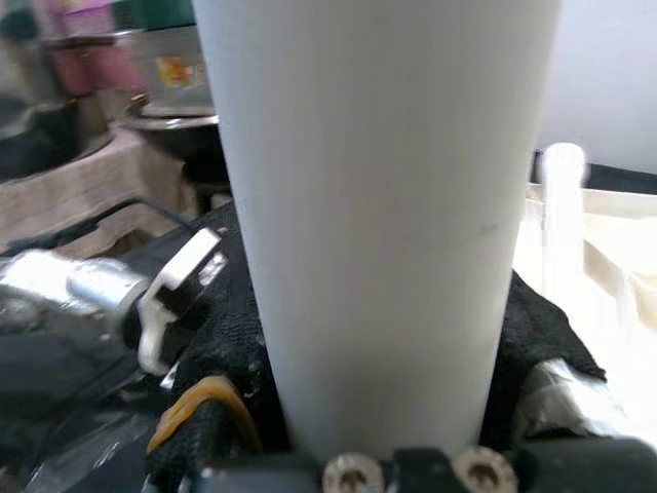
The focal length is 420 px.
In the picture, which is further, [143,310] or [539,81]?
[143,310]

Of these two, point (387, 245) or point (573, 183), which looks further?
point (573, 183)

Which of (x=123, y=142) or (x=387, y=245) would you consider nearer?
(x=387, y=245)

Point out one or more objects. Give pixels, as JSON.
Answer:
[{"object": "rubber band", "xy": [215, 388]}]

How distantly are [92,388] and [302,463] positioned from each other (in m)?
0.321

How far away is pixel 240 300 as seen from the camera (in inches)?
2.74

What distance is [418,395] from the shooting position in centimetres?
6.3

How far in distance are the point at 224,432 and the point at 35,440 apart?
0.303 m

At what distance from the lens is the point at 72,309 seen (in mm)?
304

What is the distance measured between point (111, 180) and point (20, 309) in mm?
569

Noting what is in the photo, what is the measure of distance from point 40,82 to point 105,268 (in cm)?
71.3

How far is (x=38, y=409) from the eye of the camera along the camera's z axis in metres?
0.297

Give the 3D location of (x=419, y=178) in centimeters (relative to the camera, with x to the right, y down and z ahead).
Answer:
(1.0, -0.8, 4.9)

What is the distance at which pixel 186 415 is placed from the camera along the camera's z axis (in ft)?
0.200

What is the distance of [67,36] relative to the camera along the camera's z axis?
86.9 cm

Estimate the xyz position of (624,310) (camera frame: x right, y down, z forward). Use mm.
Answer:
(245, 57, 345)

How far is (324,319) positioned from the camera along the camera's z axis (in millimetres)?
59

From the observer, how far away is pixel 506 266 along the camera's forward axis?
0.206 ft
